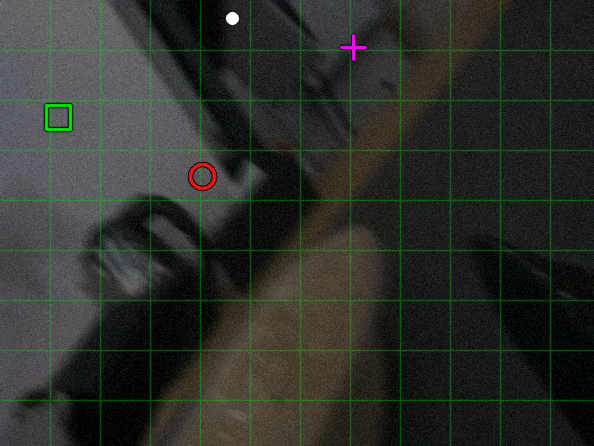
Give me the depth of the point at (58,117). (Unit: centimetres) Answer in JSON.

{"result_cm": 66.5}

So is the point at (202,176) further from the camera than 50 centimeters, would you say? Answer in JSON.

{"result": true}

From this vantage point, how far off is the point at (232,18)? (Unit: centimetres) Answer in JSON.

{"result_cm": 169.4}

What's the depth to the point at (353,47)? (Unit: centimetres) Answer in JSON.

{"result_cm": 266.6}

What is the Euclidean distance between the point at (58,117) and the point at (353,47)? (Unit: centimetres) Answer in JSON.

{"result_cm": 238.5}

